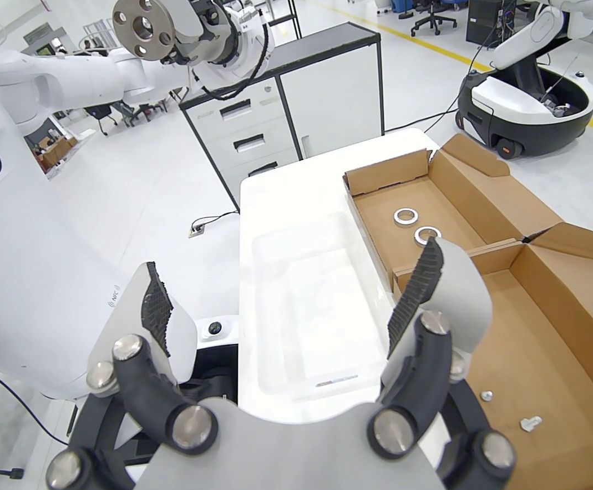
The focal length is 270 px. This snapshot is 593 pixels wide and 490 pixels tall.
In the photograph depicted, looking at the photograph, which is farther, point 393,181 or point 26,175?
point 393,181

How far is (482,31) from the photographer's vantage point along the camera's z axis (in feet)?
9.34

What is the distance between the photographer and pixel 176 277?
1672 mm

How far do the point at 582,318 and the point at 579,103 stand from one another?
181.4cm

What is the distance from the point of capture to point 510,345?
1.227ft

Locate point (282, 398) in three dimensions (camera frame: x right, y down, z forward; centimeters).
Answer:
(-2.5, 24.0, 41.6)

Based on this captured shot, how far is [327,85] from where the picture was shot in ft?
3.13

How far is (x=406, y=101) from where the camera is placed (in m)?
2.37

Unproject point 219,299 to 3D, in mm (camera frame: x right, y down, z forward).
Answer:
(-427, 294, 1446)

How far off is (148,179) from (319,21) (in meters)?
3.81

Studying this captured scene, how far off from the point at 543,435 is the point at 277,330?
1.329 ft

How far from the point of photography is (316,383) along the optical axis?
417mm

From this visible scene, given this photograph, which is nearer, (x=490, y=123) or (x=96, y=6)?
(x=490, y=123)

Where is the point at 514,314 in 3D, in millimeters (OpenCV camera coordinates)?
(341, 108, 401)

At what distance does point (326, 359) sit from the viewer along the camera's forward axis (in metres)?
0.44

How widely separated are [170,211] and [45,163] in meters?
3.21

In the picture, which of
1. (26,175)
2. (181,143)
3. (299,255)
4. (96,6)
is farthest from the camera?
(96,6)

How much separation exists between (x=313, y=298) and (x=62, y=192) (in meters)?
4.21

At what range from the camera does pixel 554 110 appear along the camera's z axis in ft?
4.48

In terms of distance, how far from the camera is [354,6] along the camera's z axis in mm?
4584

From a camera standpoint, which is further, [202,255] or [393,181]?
[202,255]

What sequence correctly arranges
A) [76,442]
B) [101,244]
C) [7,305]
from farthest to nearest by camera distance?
[101,244]
[7,305]
[76,442]

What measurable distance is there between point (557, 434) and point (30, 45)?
25.134ft
